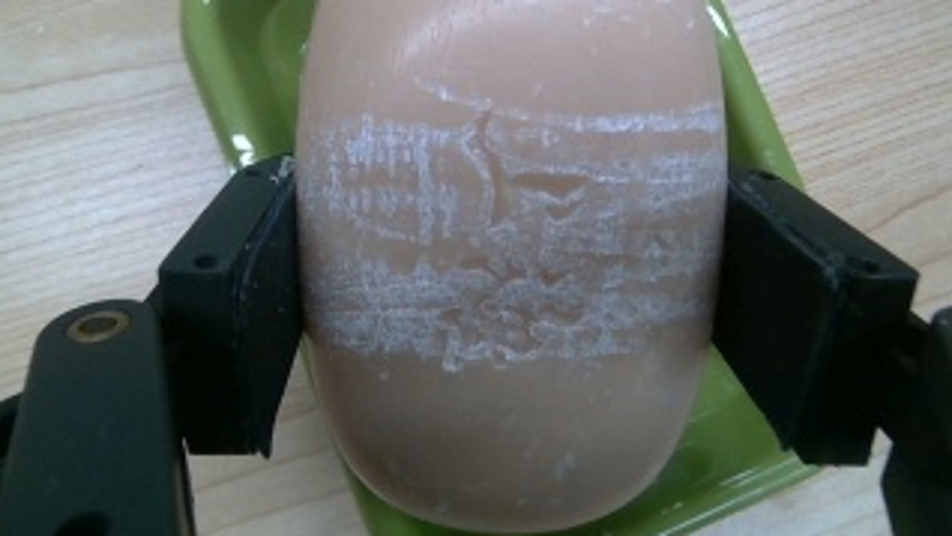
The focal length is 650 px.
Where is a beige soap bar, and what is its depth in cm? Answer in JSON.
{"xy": [510, 124], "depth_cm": 6.6}
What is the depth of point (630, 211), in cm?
6.8
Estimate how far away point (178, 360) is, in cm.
6.8
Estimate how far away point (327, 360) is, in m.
0.08
